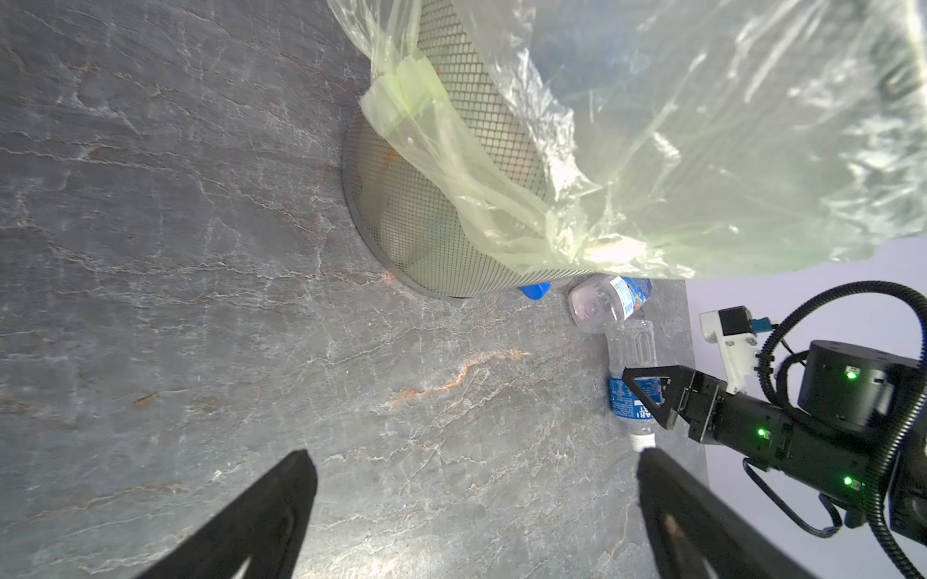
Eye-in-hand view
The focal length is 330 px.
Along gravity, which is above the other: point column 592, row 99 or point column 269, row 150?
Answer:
Point column 592, row 99
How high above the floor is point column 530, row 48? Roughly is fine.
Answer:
23 centimeters
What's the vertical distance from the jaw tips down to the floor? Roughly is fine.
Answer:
19 centimeters
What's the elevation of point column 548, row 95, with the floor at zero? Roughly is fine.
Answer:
22 centimeters
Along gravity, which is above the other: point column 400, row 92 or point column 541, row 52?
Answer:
Point column 541, row 52
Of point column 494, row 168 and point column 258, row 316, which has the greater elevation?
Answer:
Point column 494, row 168
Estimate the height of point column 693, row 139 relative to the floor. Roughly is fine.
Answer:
25 centimeters
